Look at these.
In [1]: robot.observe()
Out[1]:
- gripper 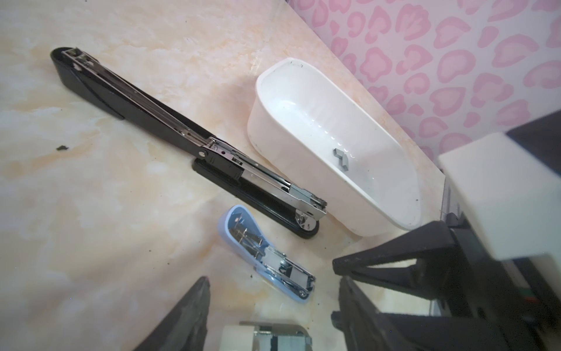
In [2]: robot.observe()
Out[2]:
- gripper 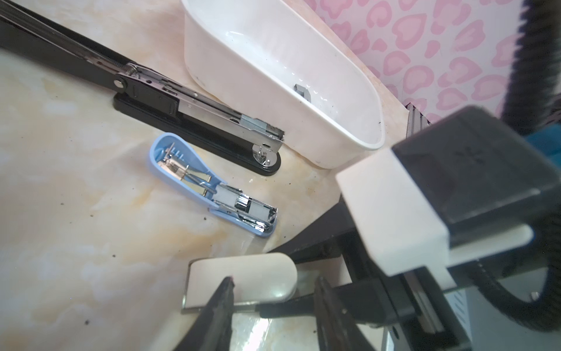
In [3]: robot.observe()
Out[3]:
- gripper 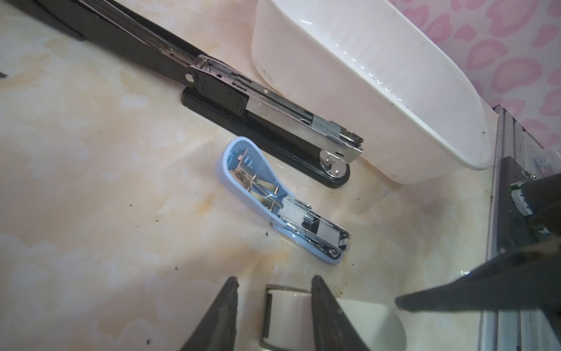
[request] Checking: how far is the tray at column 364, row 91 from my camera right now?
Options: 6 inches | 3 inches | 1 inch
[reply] 6 inches
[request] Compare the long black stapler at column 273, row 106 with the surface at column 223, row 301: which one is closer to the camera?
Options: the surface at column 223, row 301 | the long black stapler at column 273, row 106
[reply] the surface at column 223, row 301
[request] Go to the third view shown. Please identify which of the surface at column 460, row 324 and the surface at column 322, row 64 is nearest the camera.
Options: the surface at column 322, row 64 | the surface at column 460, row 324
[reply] the surface at column 322, row 64
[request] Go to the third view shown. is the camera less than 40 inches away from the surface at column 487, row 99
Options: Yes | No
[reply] Yes
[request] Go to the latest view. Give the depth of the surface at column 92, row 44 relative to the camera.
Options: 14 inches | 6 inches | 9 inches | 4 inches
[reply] 6 inches
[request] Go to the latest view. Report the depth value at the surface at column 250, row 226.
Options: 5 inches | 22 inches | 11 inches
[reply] 5 inches
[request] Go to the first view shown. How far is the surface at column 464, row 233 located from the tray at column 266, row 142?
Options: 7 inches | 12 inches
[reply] 7 inches
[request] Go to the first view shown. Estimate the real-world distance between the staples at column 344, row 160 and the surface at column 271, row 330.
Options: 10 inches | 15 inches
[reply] 10 inches
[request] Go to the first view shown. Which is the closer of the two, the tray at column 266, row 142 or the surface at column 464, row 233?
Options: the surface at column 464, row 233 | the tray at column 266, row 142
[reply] the surface at column 464, row 233
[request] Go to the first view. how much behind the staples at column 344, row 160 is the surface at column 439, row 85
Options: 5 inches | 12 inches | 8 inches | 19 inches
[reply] 8 inches
